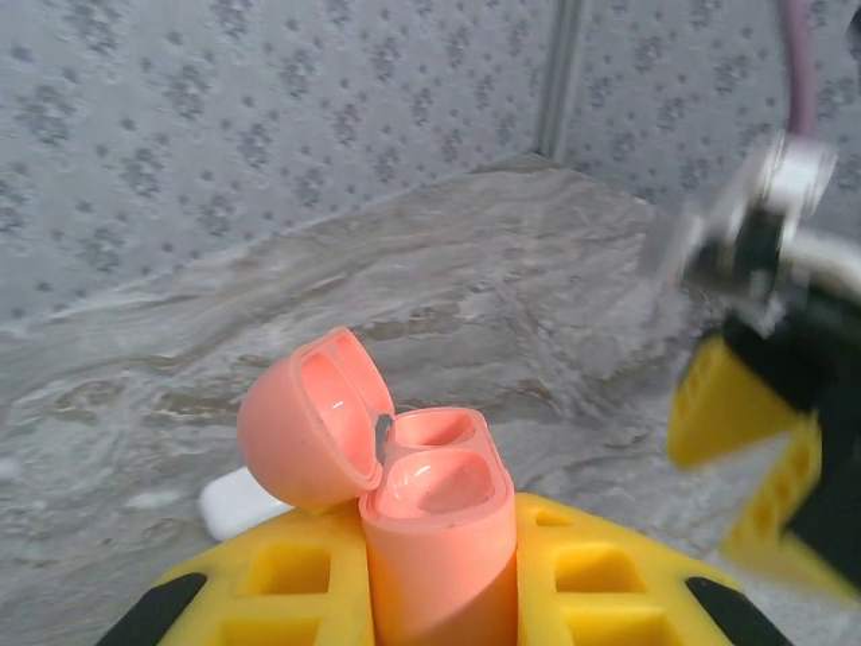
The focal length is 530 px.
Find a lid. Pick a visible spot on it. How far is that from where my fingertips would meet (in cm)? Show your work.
Where the fingertips would meet: pixel (438, 518), depth ≈ 9.3 cm
Lid: pixel (315, 416), depth ≈ 6.9 cm
Forward = object depth − fingertip depth = 6.9 − 9.3 = -2.4 cm
Right of the fingertips ≈ -1.7 cm
Down from the fingertips ≈ -2.2 cm
Total distance = √(forward² + right² + down²) = √((-2.4)² + (-1.7)² + (-2.2)²) = 3.7 cm
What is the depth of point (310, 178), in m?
0.63
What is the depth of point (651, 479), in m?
0.38
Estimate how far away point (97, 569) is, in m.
0.31
